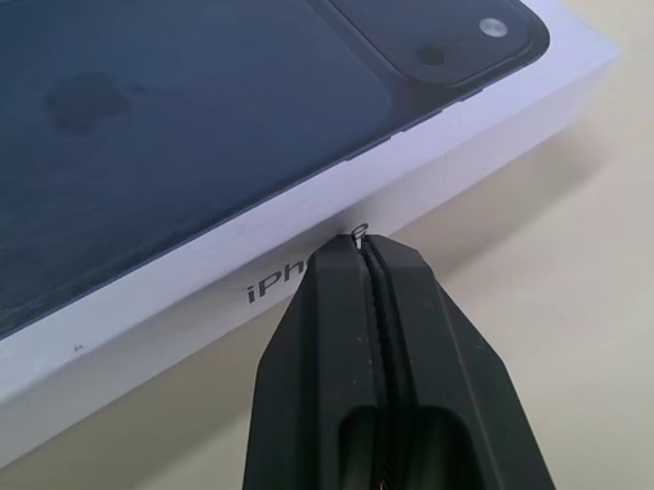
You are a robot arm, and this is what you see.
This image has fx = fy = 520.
<question>the depth at the surface at (181, 68)? Round it. Write numbers in words.</question>
<answer>ten centimetres</answer>
<question>Find the depth of the surface at (197, 193). Round it. Write numbers in words.</question>
<answer>nine centimetres</answer>
<question>Depth-wise, the surface at (468, 270) or the surface at (533, 102): which comes first?</question>
<answer>the surface at (533, 102)</answer>
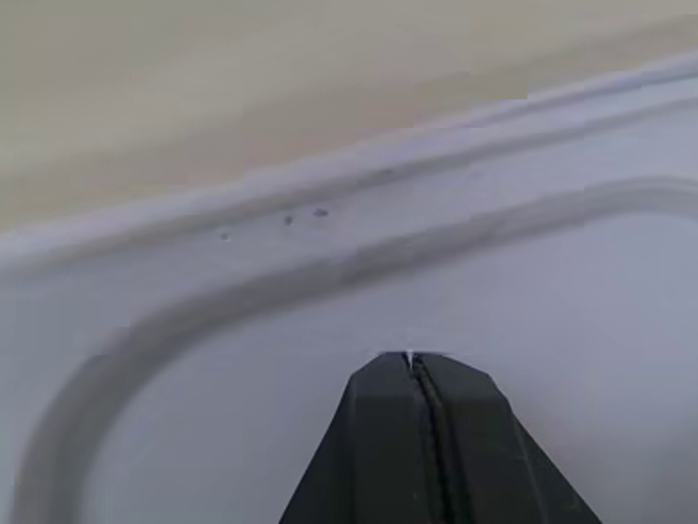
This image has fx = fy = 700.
<question>the depth at the surface at (119, 338)? Round it. Write numbers in words.</question>
<answer>nine centimetres</answer>
<question>Find the depth of the surface at (380, 189). Round it. Write numbers in words.</question>
<answer>eleven centimetres</answer>
